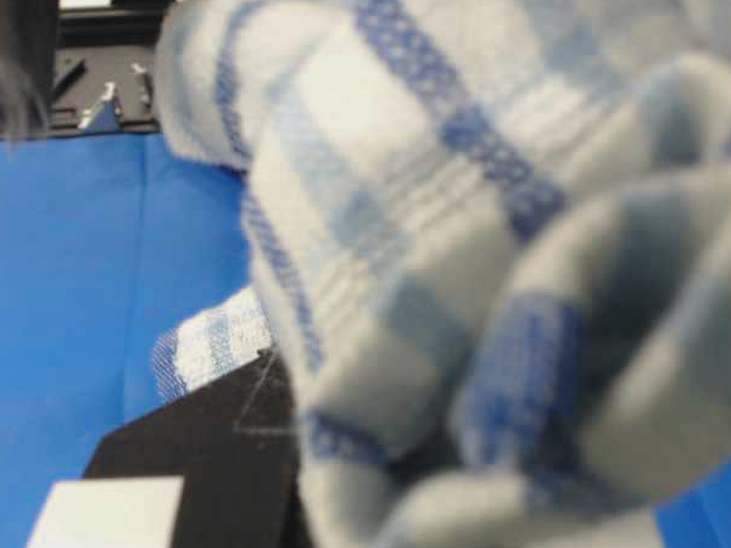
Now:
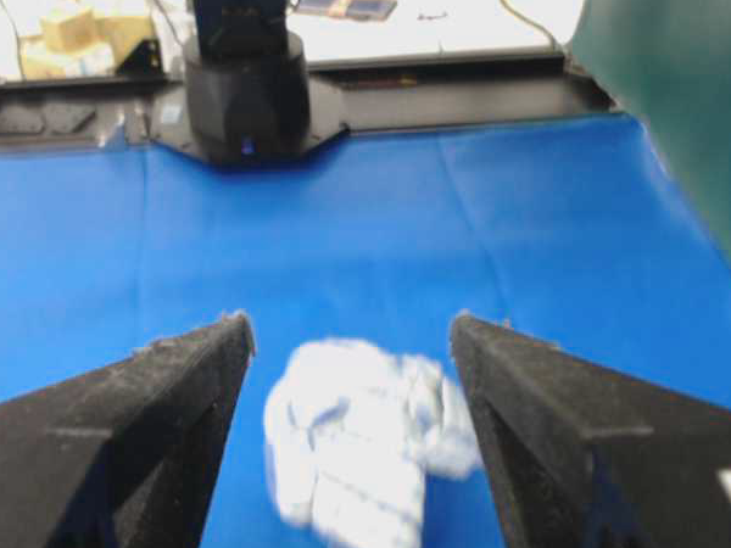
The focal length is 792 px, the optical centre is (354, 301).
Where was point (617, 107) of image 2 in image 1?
out of view
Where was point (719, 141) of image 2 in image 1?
out of view
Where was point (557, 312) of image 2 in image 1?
out of view
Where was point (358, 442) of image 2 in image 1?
out of view
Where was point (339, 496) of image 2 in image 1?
out of view
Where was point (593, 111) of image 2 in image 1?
out of view
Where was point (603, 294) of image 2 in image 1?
out of view
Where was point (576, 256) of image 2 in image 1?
out of view
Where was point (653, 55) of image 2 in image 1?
out of view
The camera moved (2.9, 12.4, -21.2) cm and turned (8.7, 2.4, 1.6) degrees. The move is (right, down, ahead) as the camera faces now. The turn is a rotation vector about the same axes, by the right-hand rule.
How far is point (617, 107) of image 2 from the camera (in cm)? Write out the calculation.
In image 1: out of view, so can't triangulate
Depth ≈ 92.5 cm
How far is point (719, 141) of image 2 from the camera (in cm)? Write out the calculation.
In image 1: out of view, so can't triangulate
Depth ≈ 74.2 cm
